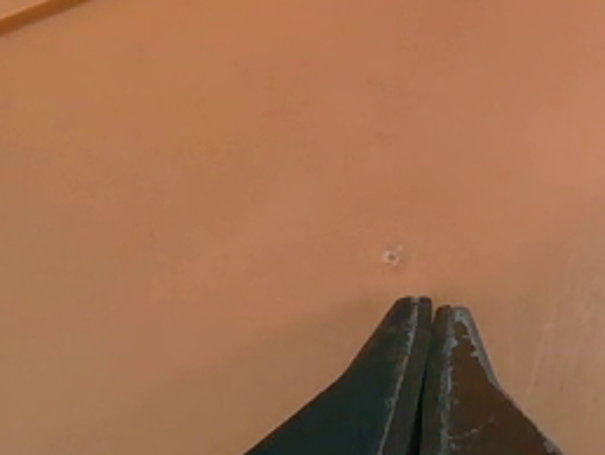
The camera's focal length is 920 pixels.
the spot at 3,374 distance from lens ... 6.1 in
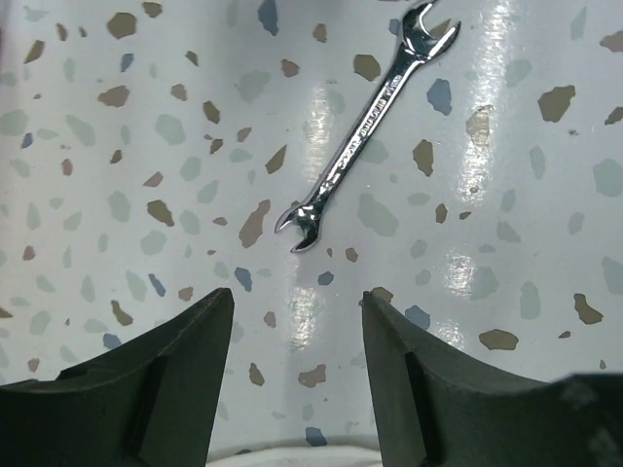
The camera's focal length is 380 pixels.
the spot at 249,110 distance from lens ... 8.4 in
